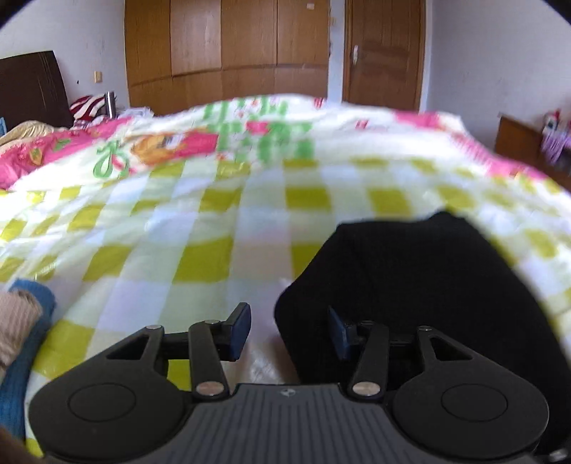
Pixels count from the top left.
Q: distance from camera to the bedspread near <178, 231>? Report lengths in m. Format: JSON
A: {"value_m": 0.264}
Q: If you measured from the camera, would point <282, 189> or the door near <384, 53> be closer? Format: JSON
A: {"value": "point <282, 189>"}
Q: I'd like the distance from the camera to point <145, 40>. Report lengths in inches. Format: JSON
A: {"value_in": 53.7}
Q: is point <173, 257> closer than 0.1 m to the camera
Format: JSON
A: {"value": false}
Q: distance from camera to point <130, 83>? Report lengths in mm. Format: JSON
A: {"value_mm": 1569}
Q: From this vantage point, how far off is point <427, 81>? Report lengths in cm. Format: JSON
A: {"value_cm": 215.2}
